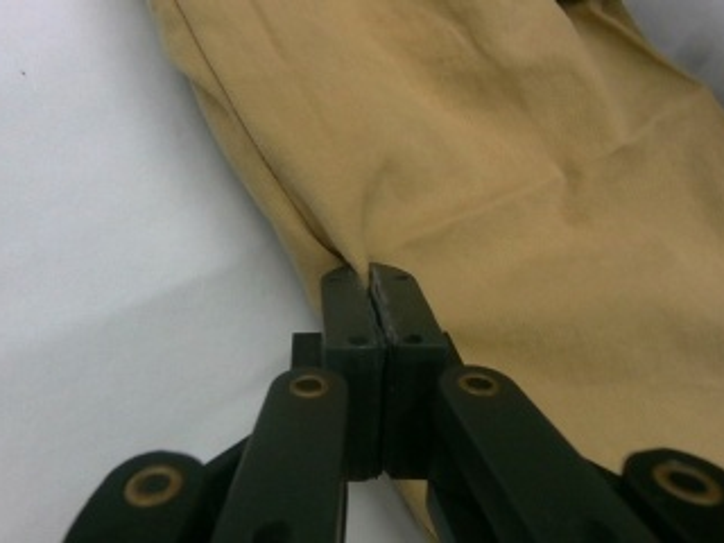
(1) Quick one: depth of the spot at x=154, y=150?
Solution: The spot at x=154, y=150 appears at a camera distance of 12.6 centimeters.
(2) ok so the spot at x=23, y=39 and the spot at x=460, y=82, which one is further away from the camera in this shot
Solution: Looking at the spot at x=23, y=39 and the spot at x=460, y=82, the one further back is the spot at x=460, y=82.
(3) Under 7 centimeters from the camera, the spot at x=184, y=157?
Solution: No.
